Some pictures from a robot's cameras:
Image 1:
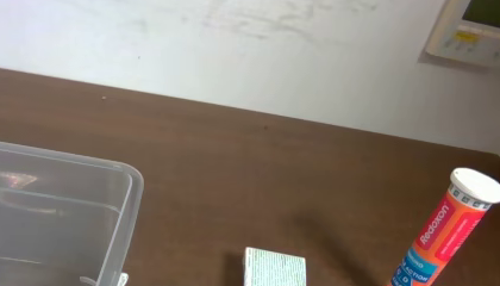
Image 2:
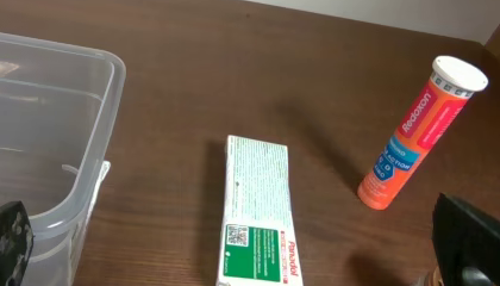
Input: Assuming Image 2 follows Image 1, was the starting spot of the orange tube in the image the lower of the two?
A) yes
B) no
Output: A)
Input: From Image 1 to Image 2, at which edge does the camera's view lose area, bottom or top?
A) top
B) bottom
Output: A)
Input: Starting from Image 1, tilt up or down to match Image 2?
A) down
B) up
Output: A)
